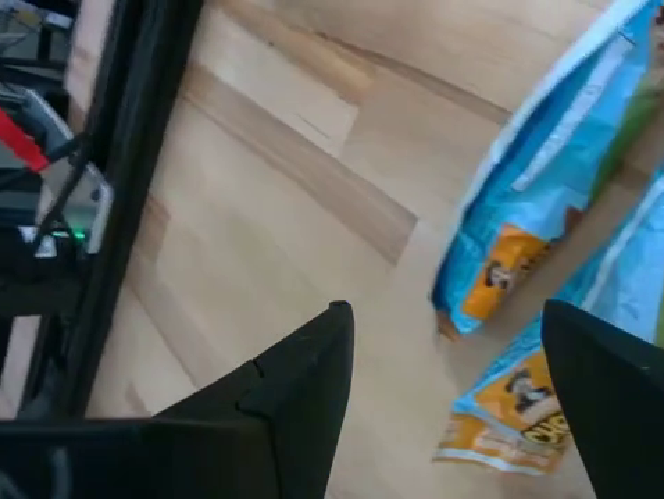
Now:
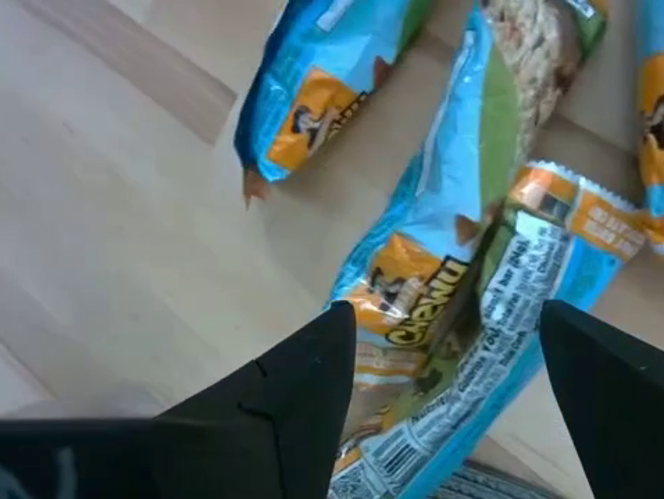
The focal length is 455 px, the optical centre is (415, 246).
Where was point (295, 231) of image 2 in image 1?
[480, 364]
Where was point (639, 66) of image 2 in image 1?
out of view
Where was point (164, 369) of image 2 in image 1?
[354, 482]
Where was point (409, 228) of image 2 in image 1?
hidden
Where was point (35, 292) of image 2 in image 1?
hidden
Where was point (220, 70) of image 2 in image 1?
[407, 211]
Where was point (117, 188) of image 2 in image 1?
[317, 312]
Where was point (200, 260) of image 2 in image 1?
[389, 383]
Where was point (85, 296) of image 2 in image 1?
hidden
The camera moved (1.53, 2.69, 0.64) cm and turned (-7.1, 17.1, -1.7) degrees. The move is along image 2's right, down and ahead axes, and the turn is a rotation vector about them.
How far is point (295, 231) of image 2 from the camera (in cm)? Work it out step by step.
In image 1: (480, 364)
Lens distortion: small
With the camera's turn undone = (480, 364) rotated by (7.1, -17.1, 1.7) degrees = (340, 305)
Parallax in y = 305 - 231 = 74 px
Pixels from centre = 305 - 246 = 59 px
Depth = (focal length × move down - pixels from centre × move ahead) / parallax = (455 × 2.69 - 59 × 0.64) / 74 = (1223.95 - 37.76) / 74 = 1186.19 / 74 = 16.0 cm
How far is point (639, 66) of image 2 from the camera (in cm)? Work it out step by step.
In image 1: out of view, so can't triangulate
Depth by eye ≈ 11.1 cm
